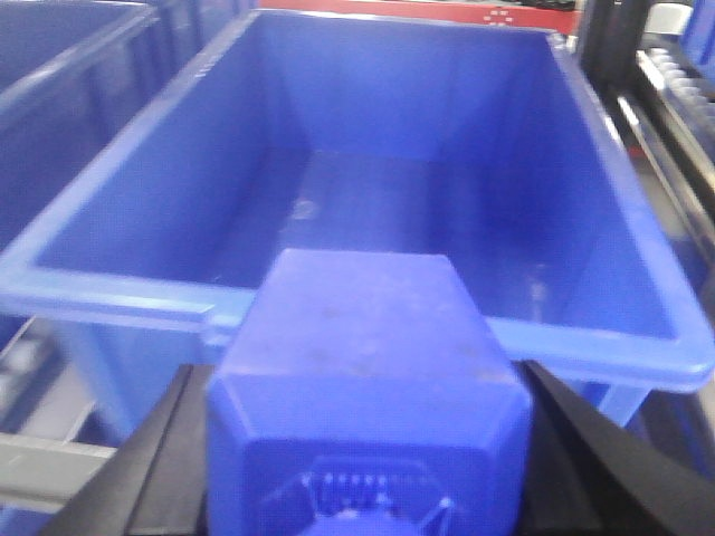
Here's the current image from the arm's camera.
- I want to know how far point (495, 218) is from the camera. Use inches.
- 24.0 inches
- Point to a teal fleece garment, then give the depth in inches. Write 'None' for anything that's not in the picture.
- None
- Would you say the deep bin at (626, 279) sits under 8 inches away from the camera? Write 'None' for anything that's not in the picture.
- no
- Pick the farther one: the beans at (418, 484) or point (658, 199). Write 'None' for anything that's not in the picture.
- None
